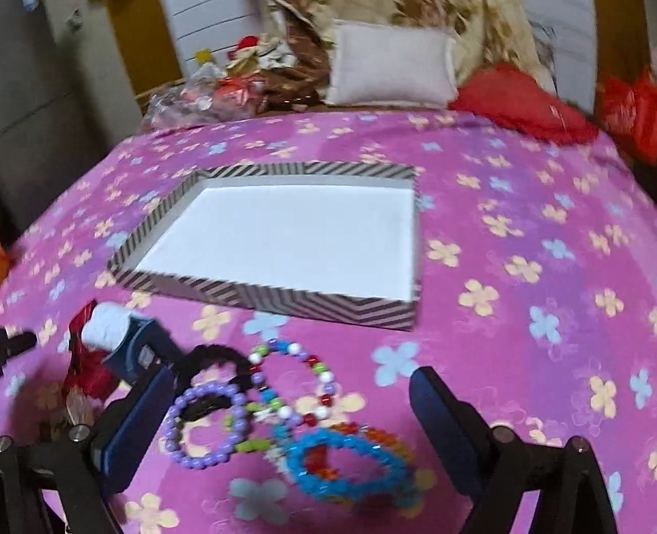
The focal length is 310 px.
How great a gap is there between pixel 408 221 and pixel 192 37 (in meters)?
1.305

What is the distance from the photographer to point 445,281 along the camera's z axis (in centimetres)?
27.6

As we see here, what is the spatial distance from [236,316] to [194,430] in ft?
0.362

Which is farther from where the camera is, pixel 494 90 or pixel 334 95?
pixel 334 95

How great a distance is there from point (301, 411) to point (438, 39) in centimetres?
112.6

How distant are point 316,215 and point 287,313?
5.97 inches

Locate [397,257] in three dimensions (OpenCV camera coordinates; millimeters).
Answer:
(68, -9, 303)

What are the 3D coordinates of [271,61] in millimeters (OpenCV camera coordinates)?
(-166, -697, 870)

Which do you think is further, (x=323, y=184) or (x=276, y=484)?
(x=323, y=184)

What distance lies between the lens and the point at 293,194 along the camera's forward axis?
16.16 inches

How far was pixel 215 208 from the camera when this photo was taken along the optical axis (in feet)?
1.353

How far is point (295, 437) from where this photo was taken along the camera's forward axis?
0.185 m

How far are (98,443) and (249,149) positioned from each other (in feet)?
1.964

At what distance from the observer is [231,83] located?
900 mm

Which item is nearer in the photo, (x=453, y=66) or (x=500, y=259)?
(x=500, y=259)

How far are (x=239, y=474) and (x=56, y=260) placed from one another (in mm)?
498

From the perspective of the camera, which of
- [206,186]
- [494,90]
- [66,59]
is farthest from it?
[66,59]

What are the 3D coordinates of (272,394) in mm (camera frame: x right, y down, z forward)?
(-38, 90, 204)

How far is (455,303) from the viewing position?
25.7cm

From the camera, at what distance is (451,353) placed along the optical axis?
22.2 cm

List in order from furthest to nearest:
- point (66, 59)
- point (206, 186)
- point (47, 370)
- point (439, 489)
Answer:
point (66, 59) → point (206, 186) → point (47, 370) → point (439, 489)

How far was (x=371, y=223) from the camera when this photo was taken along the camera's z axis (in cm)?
34.8

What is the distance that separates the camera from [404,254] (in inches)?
12.05
